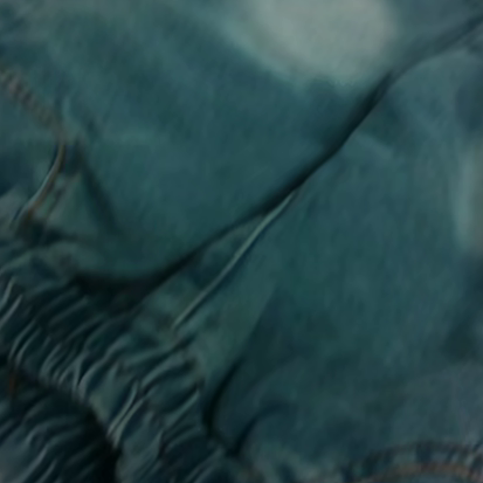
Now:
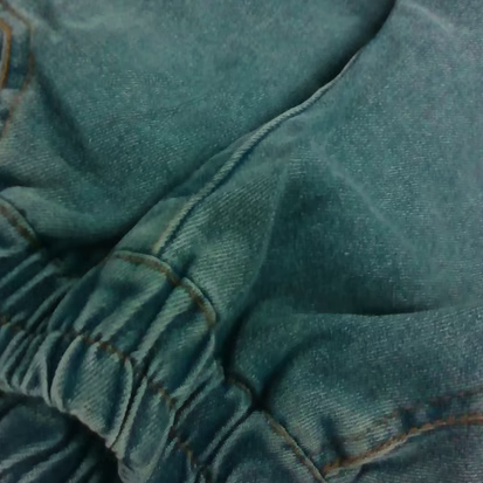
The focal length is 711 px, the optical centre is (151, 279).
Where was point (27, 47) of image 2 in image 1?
[76, 149]
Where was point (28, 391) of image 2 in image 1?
[63, 383]
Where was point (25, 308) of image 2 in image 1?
[64, 326]
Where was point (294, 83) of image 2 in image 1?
[272, 188]
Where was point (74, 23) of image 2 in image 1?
[110, 136]
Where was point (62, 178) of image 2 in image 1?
[97, 238]
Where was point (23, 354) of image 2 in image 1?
[63, 359]
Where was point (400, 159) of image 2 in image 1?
[349, 245]
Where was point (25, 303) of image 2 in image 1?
[64, 322]
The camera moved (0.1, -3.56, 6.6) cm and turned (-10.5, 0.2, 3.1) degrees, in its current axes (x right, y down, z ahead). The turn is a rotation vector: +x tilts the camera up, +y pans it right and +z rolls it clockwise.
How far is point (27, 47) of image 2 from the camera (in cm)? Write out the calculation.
In image 1: (76, 149)
Lens distortion: small
With the camera's turn undone = (76, 149) rotated by (10.5, -0.2, -3.1) degrees = (59, 13)
Shift in y = 13 - 47 = -34 px
Pixels from centre = 13 - 279 = -266 px
Depth = (focal length * move down - pixels from centre * move ahead) / shift = (711 * (-3.56) - (-266) * 6.6) / (-34) = (-2531.16 - (-1755.6)) / (-34) = -775.56 / (-34) = 22.8 cm
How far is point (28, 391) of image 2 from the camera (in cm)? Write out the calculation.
In image 1: (63, 383)
Lens distortion: small
With the camera's turn undone = (63, 383) rotated by (10.5, -0.2, -3.1) degrees = (64, 257)
Shift in y = 257 - 391 = -134 px
Pixels from centre = 257 - 279 = -22 px
Depth = (focal length * move down - pixels from centre * move ahead) / shift = (711 * (-3.56) - (-22) * 6.6) / (-134) = (-2531.16 - (-145.2)) / (-134) = -2385.96 / (-134) = 17.8 cm
